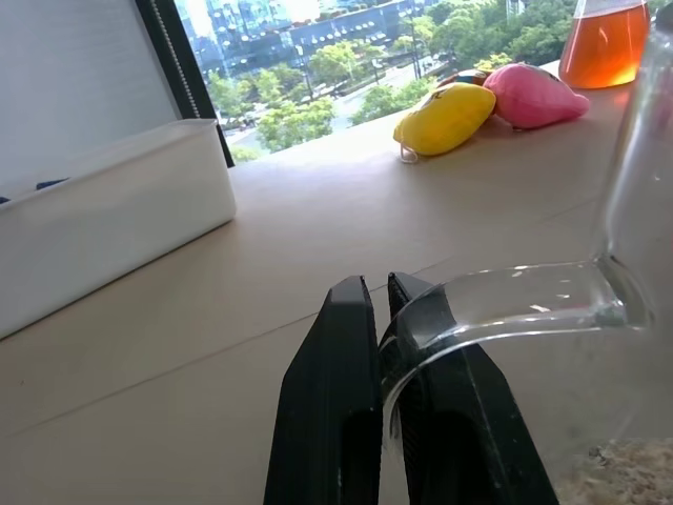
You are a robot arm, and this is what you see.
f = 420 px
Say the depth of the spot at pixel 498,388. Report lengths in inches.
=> Somewhere near 2.5 in.
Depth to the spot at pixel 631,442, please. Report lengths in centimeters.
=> It's 12.2 cm away.
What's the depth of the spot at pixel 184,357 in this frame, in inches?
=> I'd say 8.7 in.
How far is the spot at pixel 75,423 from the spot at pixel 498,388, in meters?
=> Around 0.207 m, point to point.
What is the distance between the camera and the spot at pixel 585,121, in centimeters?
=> Looks like 39.9 cm.
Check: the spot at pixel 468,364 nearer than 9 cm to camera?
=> Yes.
